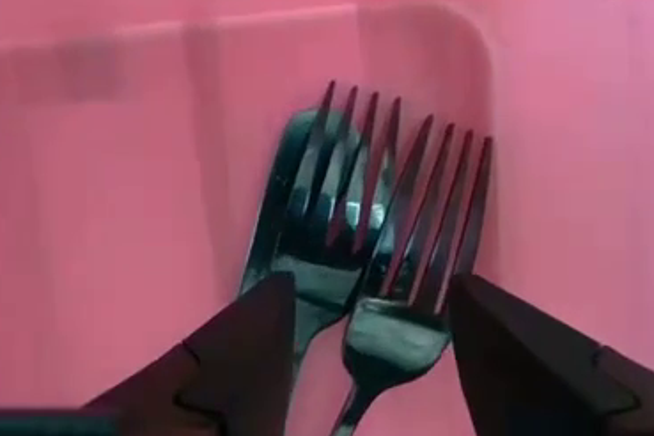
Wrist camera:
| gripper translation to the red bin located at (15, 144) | left: 9 centimetres, up: 2 centimetres, forward: 4 centimetres |
